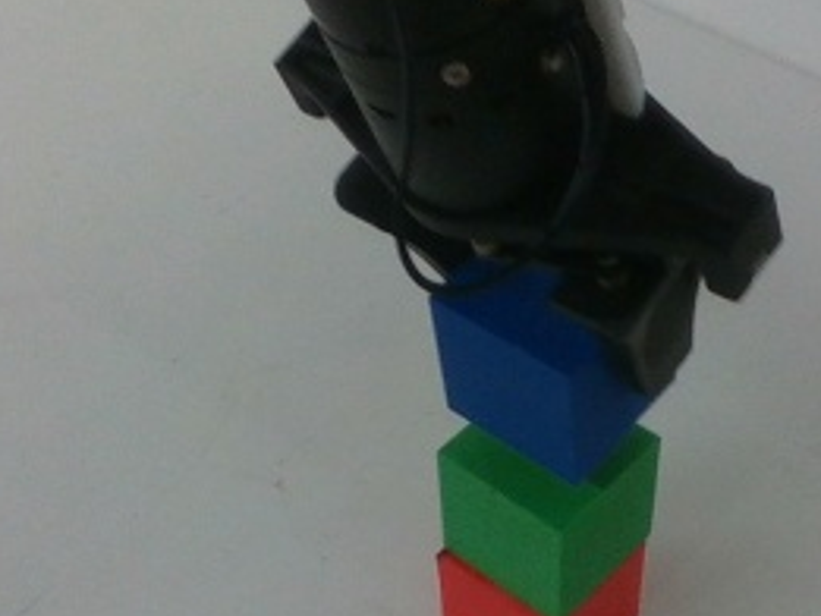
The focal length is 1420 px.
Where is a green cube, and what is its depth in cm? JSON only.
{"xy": [542, 529], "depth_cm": 42.1}
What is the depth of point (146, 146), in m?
0.682
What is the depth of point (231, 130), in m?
0.689
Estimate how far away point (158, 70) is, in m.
0.718
